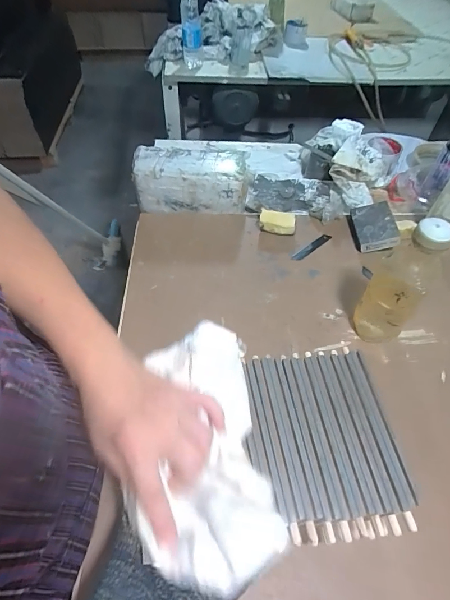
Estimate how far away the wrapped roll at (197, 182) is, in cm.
69.0
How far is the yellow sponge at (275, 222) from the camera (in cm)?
66.7
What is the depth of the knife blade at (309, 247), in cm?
65.0
